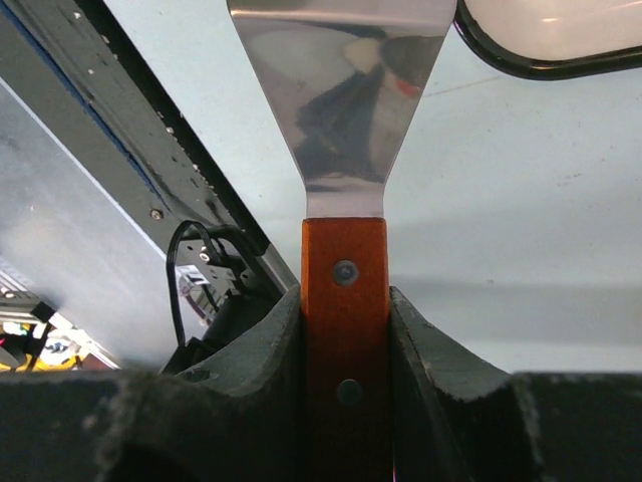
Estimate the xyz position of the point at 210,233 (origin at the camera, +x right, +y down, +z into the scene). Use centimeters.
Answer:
(-9.8, -0.7, 39.0)

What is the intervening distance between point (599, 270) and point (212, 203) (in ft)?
0.947

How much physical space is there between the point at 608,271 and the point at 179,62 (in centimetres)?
30.0

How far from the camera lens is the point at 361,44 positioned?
9.3 centimetres

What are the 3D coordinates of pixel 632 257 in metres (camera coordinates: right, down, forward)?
(0.189, 0.010, 0.248)

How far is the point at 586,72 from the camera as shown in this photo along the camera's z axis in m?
0.179

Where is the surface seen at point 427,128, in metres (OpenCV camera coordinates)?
(0.060, -0.063, 0.239)

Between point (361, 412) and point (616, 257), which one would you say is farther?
point (616, 257)

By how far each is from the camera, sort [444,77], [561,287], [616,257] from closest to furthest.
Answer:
[444,77]
[616,257]
[561,287]

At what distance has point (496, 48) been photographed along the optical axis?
18.8 cm

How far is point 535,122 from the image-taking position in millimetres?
213

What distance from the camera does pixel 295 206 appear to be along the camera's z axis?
32.8 centimetres

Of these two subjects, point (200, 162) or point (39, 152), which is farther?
point (39, 152)

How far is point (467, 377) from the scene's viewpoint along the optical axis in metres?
0.069

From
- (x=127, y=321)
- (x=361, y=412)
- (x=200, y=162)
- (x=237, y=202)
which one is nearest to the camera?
(x=361, y=412)

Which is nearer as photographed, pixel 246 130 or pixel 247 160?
pixel 246 130

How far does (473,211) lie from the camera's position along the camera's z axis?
0.882 ft

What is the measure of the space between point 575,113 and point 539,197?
5.5 centimetres

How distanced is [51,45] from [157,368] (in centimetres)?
58.5

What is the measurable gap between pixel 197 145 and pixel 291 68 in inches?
9.44

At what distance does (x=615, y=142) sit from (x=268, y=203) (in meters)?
0.230

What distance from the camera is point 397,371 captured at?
0.315ft

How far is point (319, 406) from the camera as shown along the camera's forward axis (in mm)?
104
